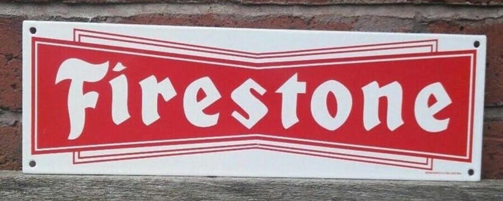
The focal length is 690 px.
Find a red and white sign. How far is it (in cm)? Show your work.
Location: (251, 102)
Edge pixels: (26, 98), (480, 109)
Apparent size = sqrt((480 - 26)^2 + (109 - 98)^2) = 454 px
Real size ≈ 30.5 cm
Depth = focal length * real size / apparent size = 690 * 30.5 / 454 = 46.4 cm
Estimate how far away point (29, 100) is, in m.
0.460
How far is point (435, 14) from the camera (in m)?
0.471
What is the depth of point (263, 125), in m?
0.463
